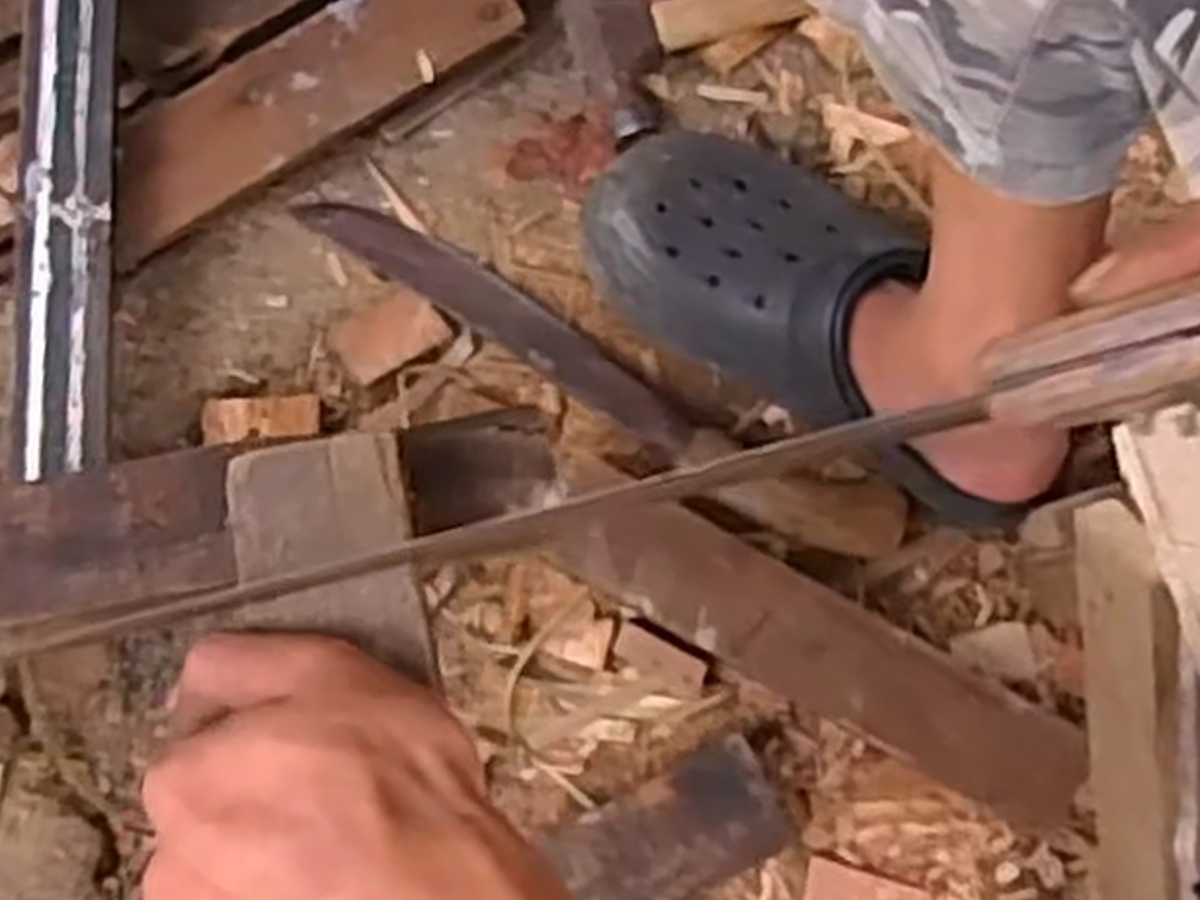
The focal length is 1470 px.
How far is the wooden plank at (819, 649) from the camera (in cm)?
73.3
